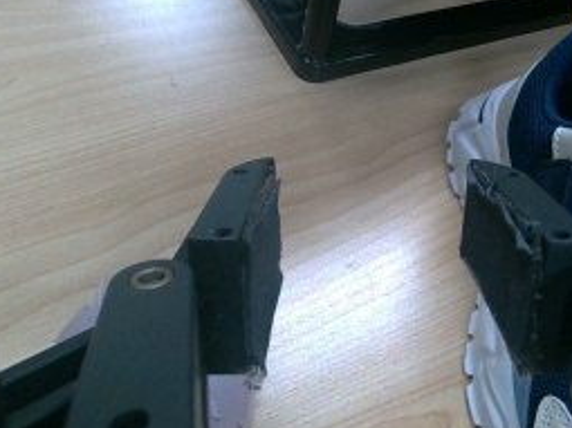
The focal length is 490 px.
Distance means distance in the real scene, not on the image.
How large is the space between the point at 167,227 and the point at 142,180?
0.094 ft

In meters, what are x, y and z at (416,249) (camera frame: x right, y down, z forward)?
(0.063, 0.017, 0.230)

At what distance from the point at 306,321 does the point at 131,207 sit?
9.5cm

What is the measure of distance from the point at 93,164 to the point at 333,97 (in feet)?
0.430

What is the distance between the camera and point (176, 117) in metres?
0.259

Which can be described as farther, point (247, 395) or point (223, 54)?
point (223, 54)

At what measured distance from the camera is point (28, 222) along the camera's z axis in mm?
221

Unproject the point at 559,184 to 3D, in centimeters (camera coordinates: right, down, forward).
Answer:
(9.6, -1.0, 16.1)

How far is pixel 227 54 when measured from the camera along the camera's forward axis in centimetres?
28.8

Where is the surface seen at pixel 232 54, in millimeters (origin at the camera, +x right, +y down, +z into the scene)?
(-31, -93, 289)

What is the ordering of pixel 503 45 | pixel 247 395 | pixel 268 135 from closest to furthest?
pixel 247 395 → pixel 268 135 → pixel 503 45

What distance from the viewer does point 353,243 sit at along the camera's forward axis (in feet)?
0.751

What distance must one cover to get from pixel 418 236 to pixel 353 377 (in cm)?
7.7

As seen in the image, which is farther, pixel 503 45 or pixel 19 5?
pixel 503 45

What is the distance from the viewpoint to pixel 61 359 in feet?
0.239

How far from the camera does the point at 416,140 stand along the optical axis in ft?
0.877

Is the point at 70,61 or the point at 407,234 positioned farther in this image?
the point at 70,61

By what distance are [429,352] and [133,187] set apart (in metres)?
0.153

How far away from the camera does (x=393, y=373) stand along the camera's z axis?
19.8 centimetres

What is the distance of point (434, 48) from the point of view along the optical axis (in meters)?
0.302

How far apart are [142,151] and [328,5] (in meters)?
0.120

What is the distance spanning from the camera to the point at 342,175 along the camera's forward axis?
249mm

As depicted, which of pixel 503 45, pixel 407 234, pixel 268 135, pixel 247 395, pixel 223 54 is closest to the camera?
pixel 247 395
